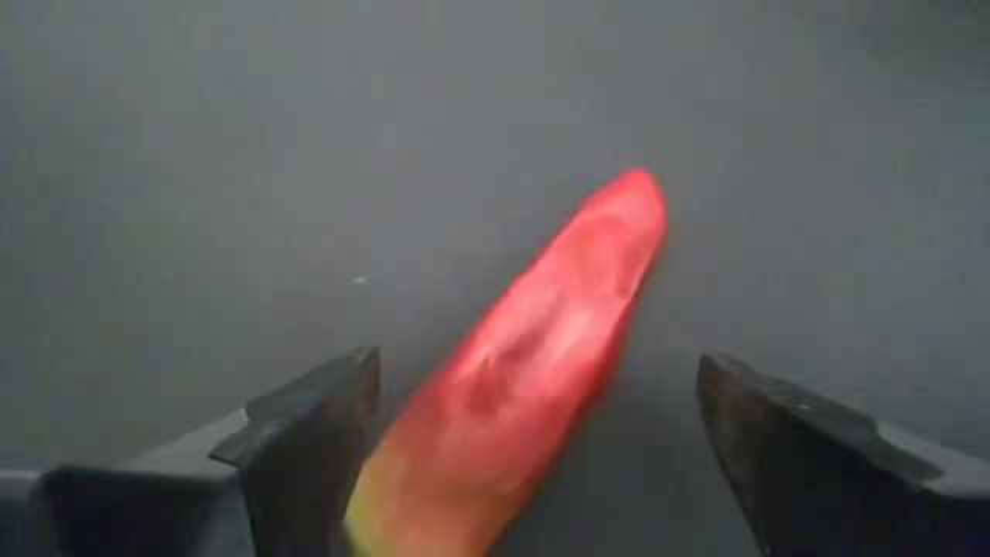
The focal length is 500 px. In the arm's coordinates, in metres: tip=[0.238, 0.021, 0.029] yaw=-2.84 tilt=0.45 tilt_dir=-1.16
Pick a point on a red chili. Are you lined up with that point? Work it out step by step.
Red chili: pixel (532, 364)
Spot straight below the gripper: (545, 362)
Error right in the image ≈ -0.003 m
Error up in the image ≈ 0.000 m
Image right, in the arm's axes = (cos(yaw), sin(yaw)) = (cos(-2.84), sin(-2.84)) = (-0.955, -0.297)
Image up, in the arm's axes = (-sin(yaw), cos(yaw)) = (0.297, -0.955)
Move = error right * image right + error up * image up = -0.003 * (-0.955, -0.297) + 0.000 * (0.297, -0.955) = (0.003, 0.001) m
New position = tip + move = (0.238, 0.021) + (0.003, 0.001) = (0.241, 0.022) m
Length of the move = sqrt(0.003^2 + 0.001^2) = 0.003 m
Lined up (within 0.02 m)? 0.003 < 0.02, so yes
